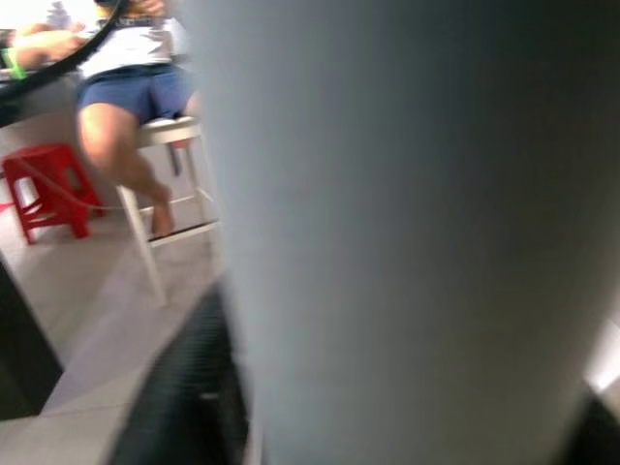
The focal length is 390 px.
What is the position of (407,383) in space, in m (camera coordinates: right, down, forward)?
(0.015, 0.024, 0.060)

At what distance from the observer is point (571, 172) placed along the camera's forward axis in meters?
0.047

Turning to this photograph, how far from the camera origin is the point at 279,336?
6.2 cm

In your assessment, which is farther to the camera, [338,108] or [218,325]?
[218,325]

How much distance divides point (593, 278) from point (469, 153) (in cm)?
2.8

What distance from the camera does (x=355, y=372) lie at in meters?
0.061

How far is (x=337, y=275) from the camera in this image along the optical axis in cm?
5.4

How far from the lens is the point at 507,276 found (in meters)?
0.052

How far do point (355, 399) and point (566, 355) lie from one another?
0.033m

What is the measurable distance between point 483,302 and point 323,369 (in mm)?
26

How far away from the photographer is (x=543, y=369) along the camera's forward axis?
61 mm

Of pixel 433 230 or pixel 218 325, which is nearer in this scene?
pixel 433 230

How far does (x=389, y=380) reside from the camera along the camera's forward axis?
60 mm

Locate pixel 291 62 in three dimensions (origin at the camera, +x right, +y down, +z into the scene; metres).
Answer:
(-0.002, -0.019, 0.046)

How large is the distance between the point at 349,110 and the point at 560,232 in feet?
0.104

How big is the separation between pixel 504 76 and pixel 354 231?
0.081 feet

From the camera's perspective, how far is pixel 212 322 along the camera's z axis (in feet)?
0.232

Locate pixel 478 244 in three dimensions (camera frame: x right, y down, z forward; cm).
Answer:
(2.2, 0.2, 5.0)

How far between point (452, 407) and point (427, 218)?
33 millimetres

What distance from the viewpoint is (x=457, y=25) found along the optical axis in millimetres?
41
